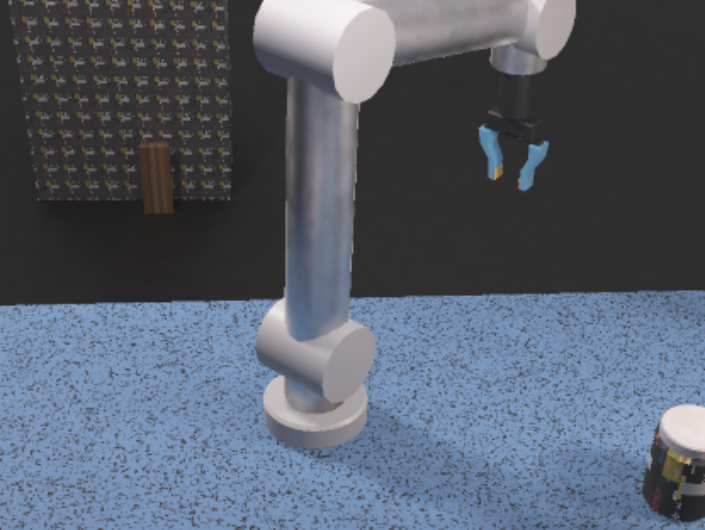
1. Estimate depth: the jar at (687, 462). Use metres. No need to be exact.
1.2 meters.
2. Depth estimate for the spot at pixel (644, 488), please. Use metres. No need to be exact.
1.2 meters.
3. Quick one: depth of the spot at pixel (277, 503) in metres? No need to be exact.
1.2 meters.
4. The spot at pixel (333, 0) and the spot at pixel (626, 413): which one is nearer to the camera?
The spot at pixel (333, 0).
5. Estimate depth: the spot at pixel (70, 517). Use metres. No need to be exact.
1.2 meters.
